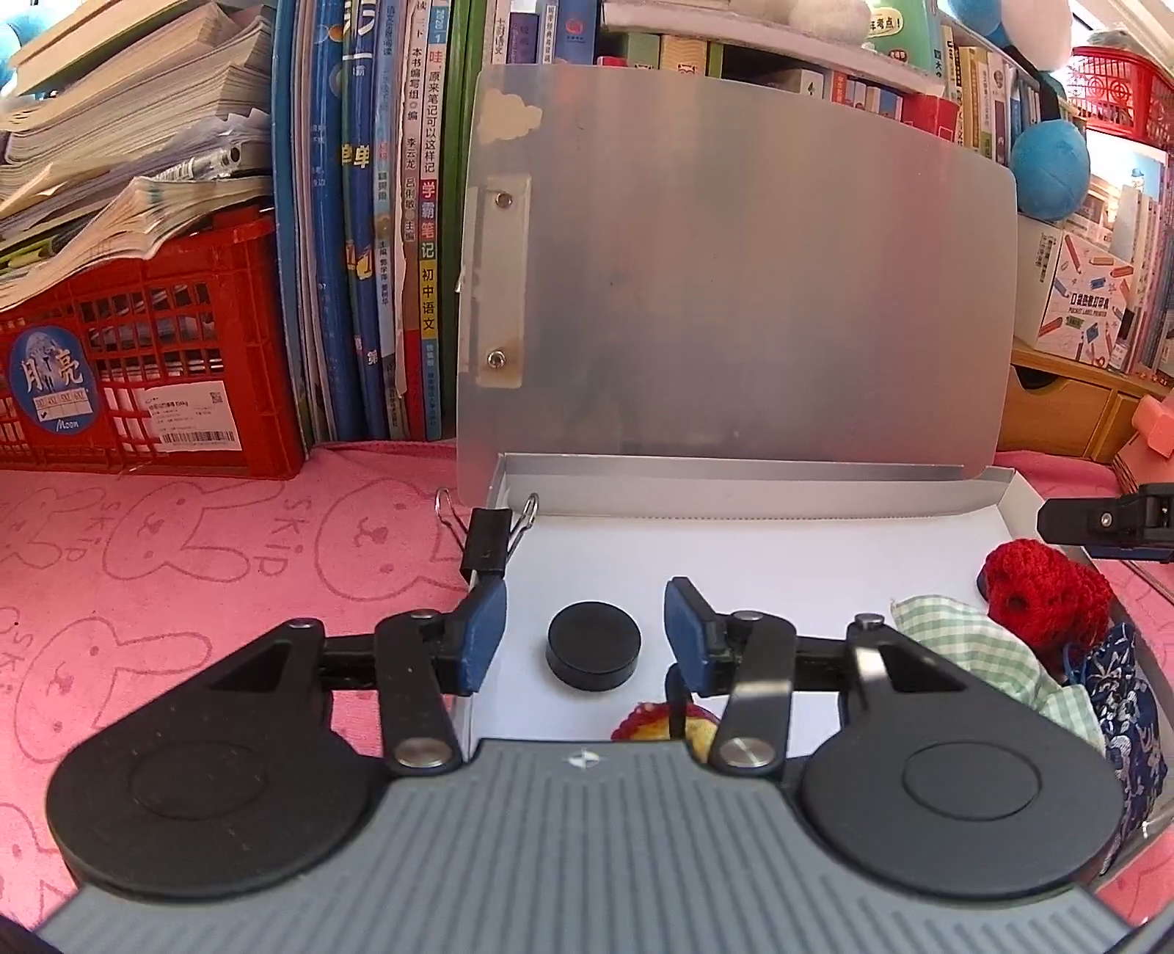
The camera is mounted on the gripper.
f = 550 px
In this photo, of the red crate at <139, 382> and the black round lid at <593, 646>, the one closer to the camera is the black round lid.
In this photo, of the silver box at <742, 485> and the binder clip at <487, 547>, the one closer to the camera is the binder clip.
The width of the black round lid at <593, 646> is 3.1 centimeters.
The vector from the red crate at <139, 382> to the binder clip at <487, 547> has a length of 22.9 centimeters.
